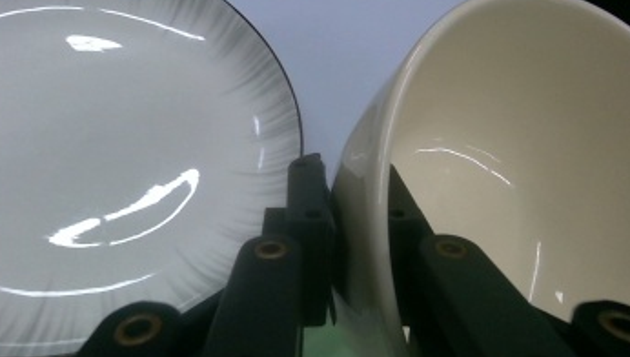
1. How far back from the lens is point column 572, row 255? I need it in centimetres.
about 11.6 cm
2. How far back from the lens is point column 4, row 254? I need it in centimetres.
about 13.7 cm
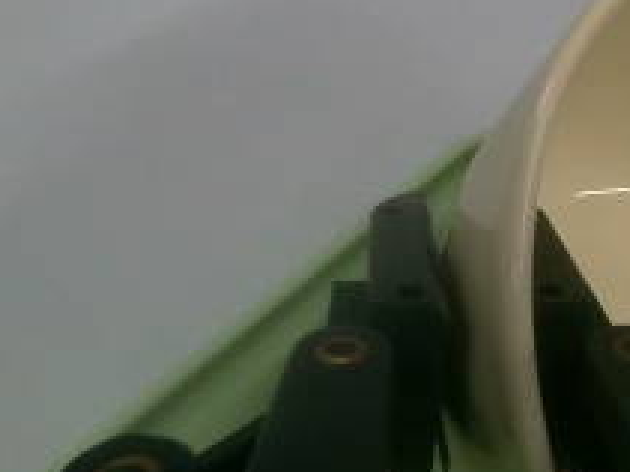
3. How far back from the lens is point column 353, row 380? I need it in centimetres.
about 6.5 cm
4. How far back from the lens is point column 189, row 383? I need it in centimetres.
about 12.4 cm
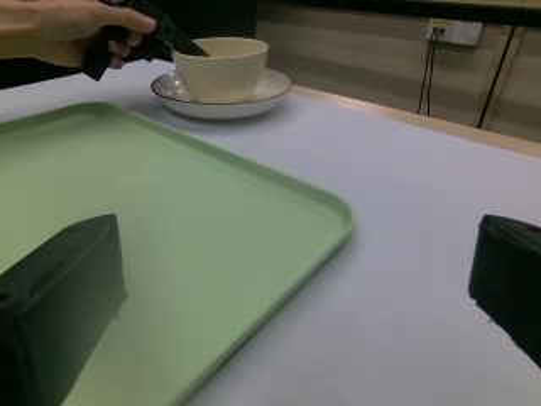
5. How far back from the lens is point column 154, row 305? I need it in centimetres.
about 20.6 cm
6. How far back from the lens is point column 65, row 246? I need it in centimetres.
about 6.9 cm
